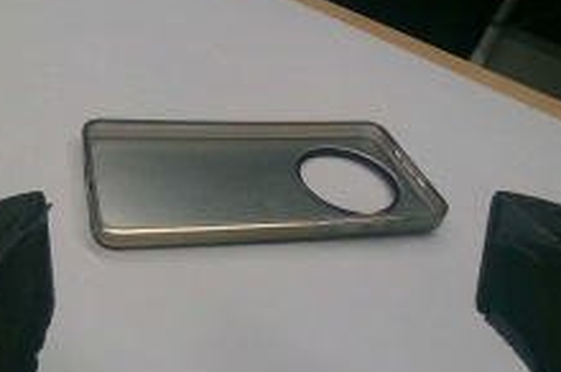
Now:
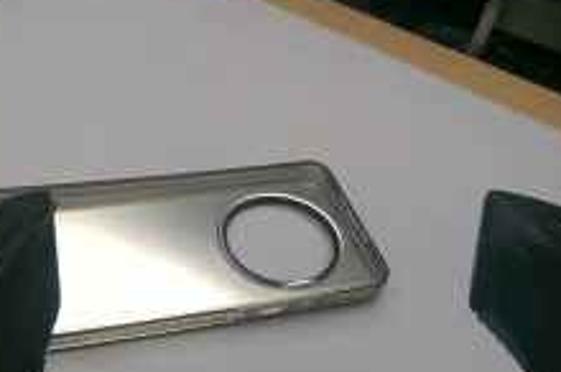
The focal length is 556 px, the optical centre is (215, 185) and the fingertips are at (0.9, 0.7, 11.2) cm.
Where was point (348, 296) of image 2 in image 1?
[412, 223]
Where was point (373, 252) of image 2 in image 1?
[431, 192]
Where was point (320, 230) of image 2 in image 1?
[379, 178]
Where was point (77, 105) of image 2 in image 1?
[150, 67]
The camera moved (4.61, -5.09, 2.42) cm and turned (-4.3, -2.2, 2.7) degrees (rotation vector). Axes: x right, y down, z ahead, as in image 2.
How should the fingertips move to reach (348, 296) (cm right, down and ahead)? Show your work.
In image 1: (412, 223)
Lens distortion: small
Corrected for the turn = (412, 223) rotated by (4.3, 2.2, -2.7) degrees = (437, 172)
Parallax in y = 172 - 296 = -124 px
Pixels from centre = 172 - 185 = -13 px
Depth = (focal length * move down - pixels from centre * move ahead) / parallax = (556 * (-5.09) - (-13) * 2.42) / (-124) = (-2830.04 - (-31.46)) / (-124) = -2798.58 / (-124) = 22.6 cm
Right of the camera = (x - centre x) * depth / focal length = (348 - 215) * 22.6 / 556 = 5.4 cm
Down from the camera = (y - centre y) * depth / focal length = (296 - 185) * 22.6 / 556 = 4.5 cm
From the fingertips = (right, down, depth) - fingertips = (5.4, 4.5, 22.6) - (0.9, 0.7, 11.2) = (4.5, 3.8, 11.4) cm
If I closed now, would that point be between the fingertips? no
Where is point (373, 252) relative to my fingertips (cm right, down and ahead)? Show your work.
In image 1: (431, 192)
Lens distortion: small
Corrected for the turn = (431, 192) rotated by (4.3, 2.2, -2.7) degrees = (456, 139)
Parallax in y = 139 - 252 = -113 px
Pixels from centre = 139 - 185 = -46 px
Depth = (focal length * move down - pixels from centre * move ahead) / parallax = (556 * (-5.09) - (-46) * 2.42) / (-113) = (-2830.04 - (-111.32)) / (-113) = -2718.72 / (-113) = 24.1 cm
Right of the camera = (x - centre x) * depth / focal length = (373 - 215) * 24.1 / 556 = 6.8 cm
Down from the camera = (y - centre y) * depth / focal length = (252 - 185) * 24.1 / 556 = 2.9 cm
From the fingertips = (right, down, depth) - fingertips = (6.8, 2.9, 24.1) - (0.9, 0.7, 11.2) = (5.9, 2.2, 12.9) cm
If I closed now, would that point be between the fingertips? no
